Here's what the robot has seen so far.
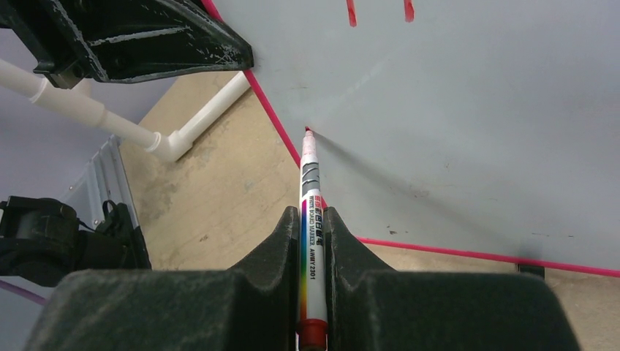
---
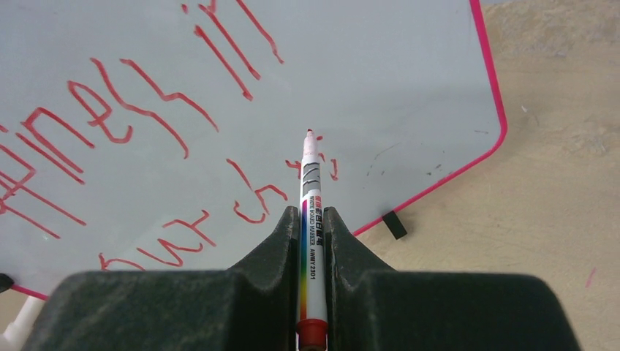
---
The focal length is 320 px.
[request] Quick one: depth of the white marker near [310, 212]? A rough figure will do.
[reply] 13 centimetres
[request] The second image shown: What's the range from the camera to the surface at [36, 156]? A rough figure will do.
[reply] 21 centimetres
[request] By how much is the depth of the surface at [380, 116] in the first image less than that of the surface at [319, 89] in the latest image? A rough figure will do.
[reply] 7 centimetres
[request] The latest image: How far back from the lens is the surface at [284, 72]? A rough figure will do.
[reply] 23 centimetres
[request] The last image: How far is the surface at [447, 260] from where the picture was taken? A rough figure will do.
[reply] 29 centimetres
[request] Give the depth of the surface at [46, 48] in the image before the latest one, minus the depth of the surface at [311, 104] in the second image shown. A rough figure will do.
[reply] -9 centimetres
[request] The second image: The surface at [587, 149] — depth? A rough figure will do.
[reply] 28 centimetres
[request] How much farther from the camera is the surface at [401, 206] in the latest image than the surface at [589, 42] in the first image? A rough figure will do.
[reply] 20 centimetres
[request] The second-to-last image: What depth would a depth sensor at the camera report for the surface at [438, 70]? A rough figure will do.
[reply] 14 centimetres
